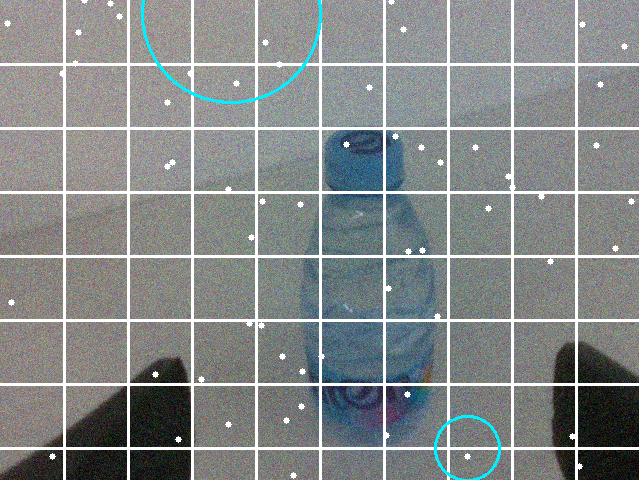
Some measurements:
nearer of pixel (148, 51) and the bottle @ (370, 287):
The bottle @ (370, 287).
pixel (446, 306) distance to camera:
15.3 in.
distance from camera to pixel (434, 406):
12.9 in.
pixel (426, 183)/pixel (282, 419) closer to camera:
Pixel (282, 419).
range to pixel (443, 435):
12.4 in.
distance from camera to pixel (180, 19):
18.4 in.
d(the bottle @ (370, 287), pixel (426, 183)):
11.3 in.
